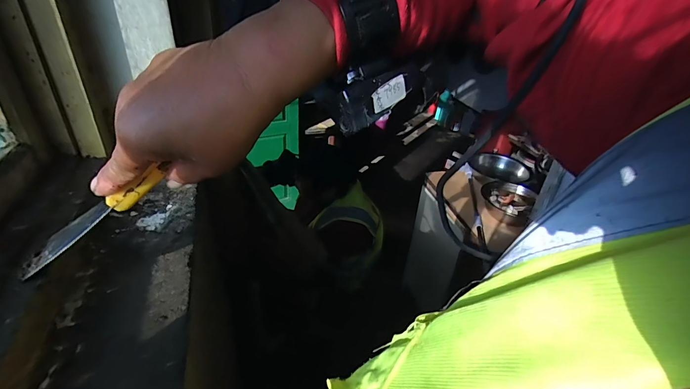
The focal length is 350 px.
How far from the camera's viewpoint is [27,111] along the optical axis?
365 millimetres

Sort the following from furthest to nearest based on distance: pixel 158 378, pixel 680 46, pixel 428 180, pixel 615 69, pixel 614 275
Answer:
pixel 428 180 > pixel 158 378 > pixel 615 69 > pixel 680 46 > pixel 614 275

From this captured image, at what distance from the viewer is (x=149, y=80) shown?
0.206 metres

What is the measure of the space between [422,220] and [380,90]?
1590mm

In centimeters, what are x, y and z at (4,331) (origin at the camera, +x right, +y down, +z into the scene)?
(-22.5, 9.1, 23.2)

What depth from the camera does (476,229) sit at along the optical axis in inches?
53.25

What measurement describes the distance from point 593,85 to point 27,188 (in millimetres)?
481

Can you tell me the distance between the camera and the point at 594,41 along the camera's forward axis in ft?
0.584

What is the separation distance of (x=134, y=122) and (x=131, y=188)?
0.076 meters

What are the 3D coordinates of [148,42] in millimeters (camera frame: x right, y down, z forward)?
(-228, -175, 406)

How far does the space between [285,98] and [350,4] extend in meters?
0.065

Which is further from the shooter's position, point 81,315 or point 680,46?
point 81,315

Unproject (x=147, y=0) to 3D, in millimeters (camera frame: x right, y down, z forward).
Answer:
(-217, -212, 384)

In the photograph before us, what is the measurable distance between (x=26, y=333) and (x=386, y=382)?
0.810 feet

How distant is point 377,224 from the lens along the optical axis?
5.251 ft

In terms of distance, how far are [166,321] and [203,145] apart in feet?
0.570

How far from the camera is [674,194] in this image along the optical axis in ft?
0.451

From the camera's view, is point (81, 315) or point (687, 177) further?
point (81, 315)

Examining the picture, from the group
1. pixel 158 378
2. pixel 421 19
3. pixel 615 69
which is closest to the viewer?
pixel 615 69

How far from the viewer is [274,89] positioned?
0.675ft

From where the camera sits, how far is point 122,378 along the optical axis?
249mm

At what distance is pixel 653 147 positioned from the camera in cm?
14.7

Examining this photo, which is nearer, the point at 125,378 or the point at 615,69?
the point at 615,69
